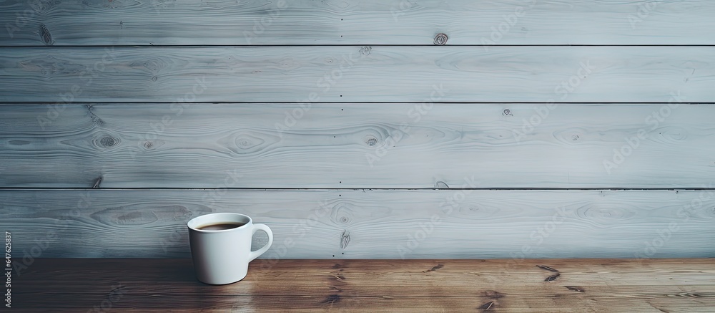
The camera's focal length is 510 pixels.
### Tell me how far into the scene the white ceramic mug located at (224, 246) sits, measured from the camera.
A: 377 mm
B: 638 mm
C: 1080 mm
B

### Give me the depth of the mug rim located at (197, 220).
A: 385 mm
B: 125 mm
C: 675 mm
D: 219 mm
C

### Report the depth value at point (693, 199).
A: 742 mm
B: 1240 mm
C: 445 mm
A

